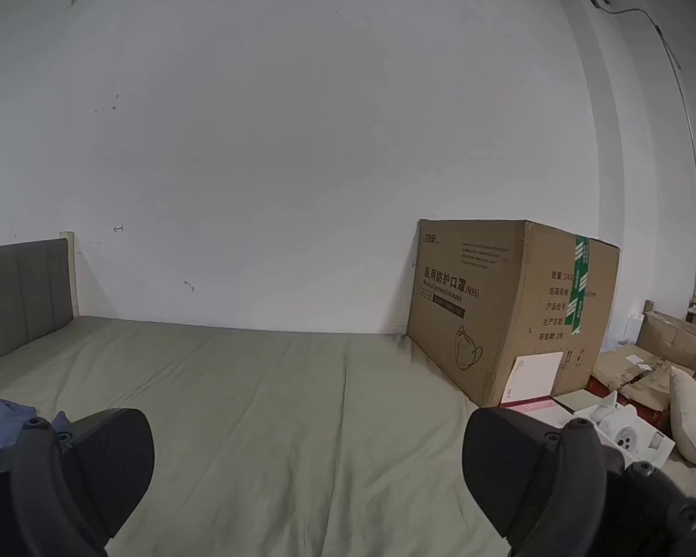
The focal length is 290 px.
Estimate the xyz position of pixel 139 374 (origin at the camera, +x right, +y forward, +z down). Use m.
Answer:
(-0.552, 0.609, 0.264)

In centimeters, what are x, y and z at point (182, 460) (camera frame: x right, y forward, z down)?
(-27.9, 38.3, 32.5)

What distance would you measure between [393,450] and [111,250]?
123.2 centimetres

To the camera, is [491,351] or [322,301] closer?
[491,351]

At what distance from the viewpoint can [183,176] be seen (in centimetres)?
94.5

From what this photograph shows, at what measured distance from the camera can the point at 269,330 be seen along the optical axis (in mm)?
1094

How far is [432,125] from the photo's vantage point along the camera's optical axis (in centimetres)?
110.7

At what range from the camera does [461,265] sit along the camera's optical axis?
2.893ft

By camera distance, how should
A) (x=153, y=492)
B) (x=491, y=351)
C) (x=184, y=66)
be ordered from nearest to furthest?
(x=153, y=492), (x=491, y=351), (x=184, y=66)

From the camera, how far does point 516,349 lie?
0.66 m

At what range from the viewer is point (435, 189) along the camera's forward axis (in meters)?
1.16

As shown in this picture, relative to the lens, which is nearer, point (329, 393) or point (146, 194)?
point (329, 393)

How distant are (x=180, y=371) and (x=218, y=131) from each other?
0.88 meters

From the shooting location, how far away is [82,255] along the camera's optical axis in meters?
0.88

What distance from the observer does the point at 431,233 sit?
43.09 inches

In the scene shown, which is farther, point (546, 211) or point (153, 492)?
point (546, 211)

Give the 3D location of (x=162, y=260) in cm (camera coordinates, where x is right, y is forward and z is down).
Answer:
(-72.8, 98.0, -7.4)

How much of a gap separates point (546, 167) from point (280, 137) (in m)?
1.34

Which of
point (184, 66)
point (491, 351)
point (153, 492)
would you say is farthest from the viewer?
point (184, 66)

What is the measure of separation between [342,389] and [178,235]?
83.0 cm

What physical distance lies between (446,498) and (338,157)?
1101 millimetres

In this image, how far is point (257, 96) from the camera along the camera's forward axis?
3.122ft

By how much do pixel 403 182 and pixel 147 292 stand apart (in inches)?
45.04
